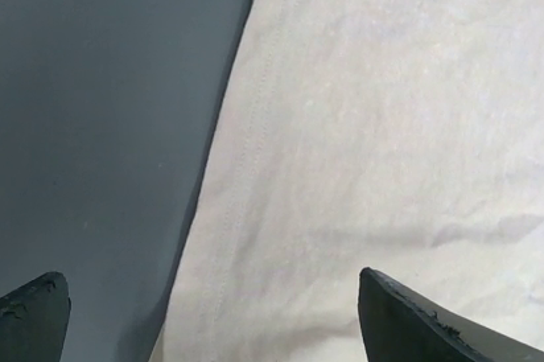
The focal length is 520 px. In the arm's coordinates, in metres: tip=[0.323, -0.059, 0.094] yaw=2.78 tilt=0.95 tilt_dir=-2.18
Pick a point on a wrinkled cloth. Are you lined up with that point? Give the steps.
Wrinkled cloth: at (419, 130)
Going straight down, the gripper lands at: (156, 268)
Offset right in the picture ≈ 0.129 m
Offset up in the picture ≈ 0.065 m
Picture right, in the arm's axes = (cos(yaw), sin(yaw)) = (cos(2.78), sin(2.78)) = (-0.935, 0.354)
Picture up, in the arm's axes = (-sin(yaw), cos(yaw)) = (-0.354, -0.935)
Move = offset right × picture right + offset up × picture up = 0.129 × (-0.935, 0.354) + 0.065 × (-0.354, -0.935) = (-0.144, -0.015) m
Goal = tip + move = (0.323, -0.059) + (-0.144, -0.015) = (0.179, -0.074) m
Length of the move = √((-0.144)² + (-0.015)²) = 0.145 m
Lined up (within 0.02 m)? 0.145 ≥ 0.02, so no
